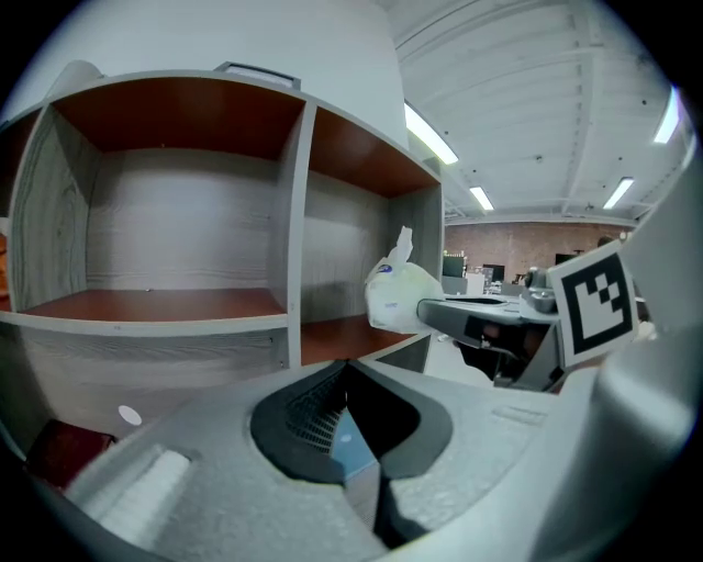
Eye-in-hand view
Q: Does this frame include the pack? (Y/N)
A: Y
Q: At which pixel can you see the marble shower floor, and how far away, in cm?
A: Not in the image
